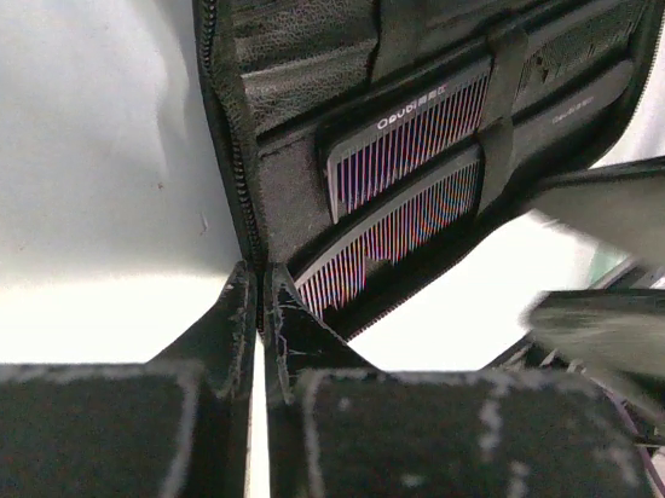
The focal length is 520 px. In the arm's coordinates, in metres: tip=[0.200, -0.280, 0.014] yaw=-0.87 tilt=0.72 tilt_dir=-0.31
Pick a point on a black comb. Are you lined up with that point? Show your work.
Black comb: pixel (405, 132)
Spot straight below the gripper: (247, 263)
Offset right in the picture ≈ 0.050 m
Offset up in the picture ≈ 0.033 m
Picture right, in the arm's axes = (cos(yaw), sin(yaw)) = (cos(-0.87), sin(-0.87)) = (0.645, -0.764)
Picture up, in the arm's axes = (-sin(yaw), cos(yaw)) = (0.764, 0.645)
Move = offset right × picture right + offset up × picture up = 0.050 × (0.645, -0.764) + 0.033 × (0.764, 0.645) = (0.057, -0.017) m
Target = tip + move = (0.200, -0.280) + (0.057, -0.017) = (0.257, -0.297) m
Distance to move = √(0.057² + (-0.017)²) = 0.059 m
Lined up (within 0.02 m)? 0.059 ≥ 0.02, so no
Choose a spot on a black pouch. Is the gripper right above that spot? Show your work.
Black pouch: pixel (426, 47)
Spot straight below the gripper: (247, 263)
Offset right in the picture ≈ 0.059 m
Offset up in the picture ≈ 0.056 m
Picture right, in the arm's axes = (cos(yaw), sin(yaw)) = (cos(-0.87), sin(-0.87)) = (0.645, -0.764)
Picture up, in the arm's axes = (-sin(yaw), cos(yaw)) = (0.764, 0.645)
Move = offset right × picture right + offset up × picture up = 0.059 × (0.645, -0.764) + 0.056 × (0.764, 0.645) = (0.081, -0.009) m
Target = tip + move = (0.200, -0.280) + (0.081, -0.009) = (0.281, -0.289) m
Distance to move = √(0.081² + (-0.009)²) = 0.081 m
Lined up (within 0.02 m)? 0.081 ≥ 0.02, so no
